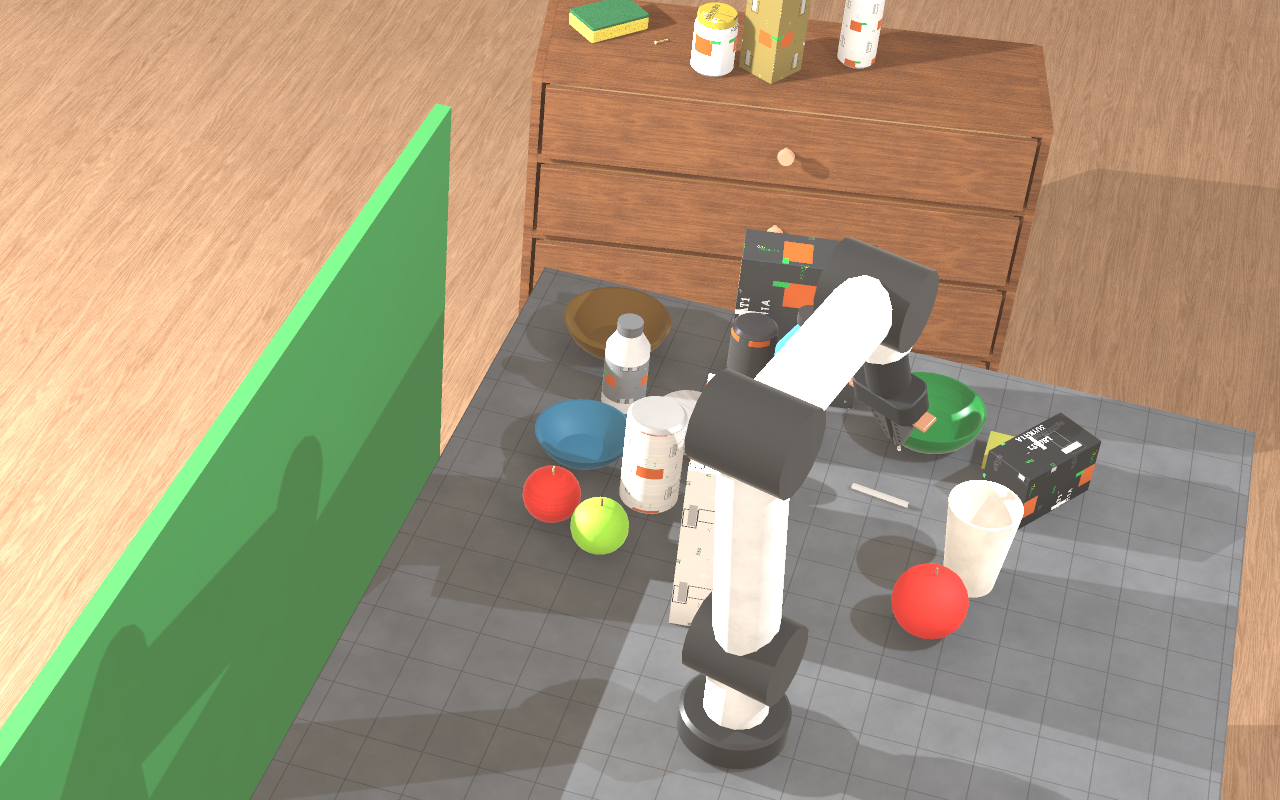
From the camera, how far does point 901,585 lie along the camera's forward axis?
7.612ft

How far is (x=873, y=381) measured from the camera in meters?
2.24

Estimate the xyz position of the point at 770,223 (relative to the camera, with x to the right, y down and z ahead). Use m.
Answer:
(0.213, -0.288, 3.624)

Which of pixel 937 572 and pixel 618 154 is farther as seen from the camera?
pixel 618 154

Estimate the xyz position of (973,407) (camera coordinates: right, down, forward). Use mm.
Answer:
(393, 9, 2612)

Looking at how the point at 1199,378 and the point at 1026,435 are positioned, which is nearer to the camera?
the point at 1026,435

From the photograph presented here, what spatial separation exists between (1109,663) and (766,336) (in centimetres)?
52.6

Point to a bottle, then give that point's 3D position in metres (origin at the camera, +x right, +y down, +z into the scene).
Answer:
[626,364], at (-0.016, -0.041, 2.549)

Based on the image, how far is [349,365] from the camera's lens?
2.56m

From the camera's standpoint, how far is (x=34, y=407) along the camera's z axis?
394.0 centimetres

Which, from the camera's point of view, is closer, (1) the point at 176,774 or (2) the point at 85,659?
(2) the point at 85,659

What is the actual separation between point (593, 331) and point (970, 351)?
3.989ft

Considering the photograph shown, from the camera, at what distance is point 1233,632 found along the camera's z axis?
2392mm

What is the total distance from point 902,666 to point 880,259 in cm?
45.4

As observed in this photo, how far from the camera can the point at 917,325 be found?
2.15 metres

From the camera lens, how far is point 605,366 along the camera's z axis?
8.443ft

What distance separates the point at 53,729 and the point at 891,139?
1.94 m

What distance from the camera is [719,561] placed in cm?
202.5

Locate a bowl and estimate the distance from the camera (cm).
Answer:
(582, 433), 255.5 cm
